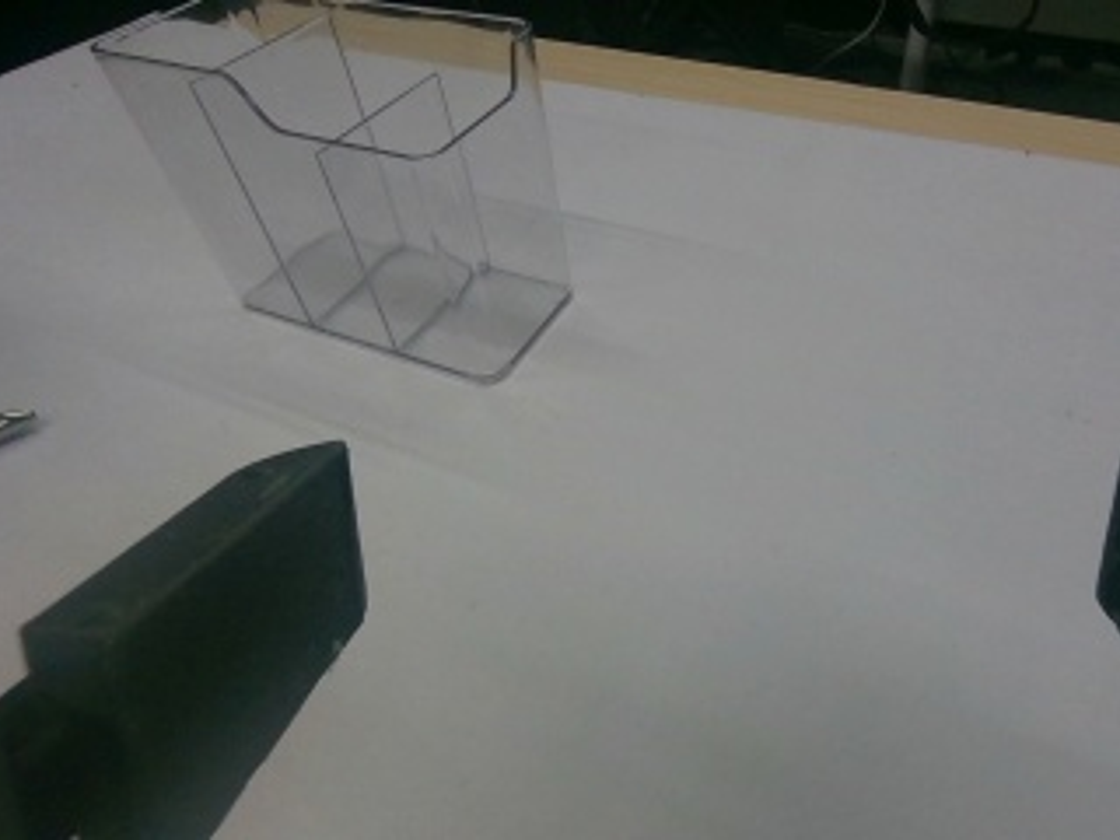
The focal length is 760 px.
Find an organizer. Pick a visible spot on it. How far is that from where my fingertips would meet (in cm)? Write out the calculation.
Where the fingertips would meet: pixel (716, 463), depth ~ 11.2 cm
Organizer: pixel (334, 183), depth ~ 22.2 cm
Forward = object depth - fingertip depth = 22.2 - 11.2 = 11.0 cm
Right of the fingertips ~ -10.3 cm
Down from the fingertips ~ -7.6 cm
Distance = sqrt(forward**2 + right**2 + down**2) = sqrt(11.0**2 + (-10.3)**2 + (-7.6)**2) = 16.9 cm
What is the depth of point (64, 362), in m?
0.287
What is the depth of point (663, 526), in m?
0.222
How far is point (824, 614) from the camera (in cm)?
20.0
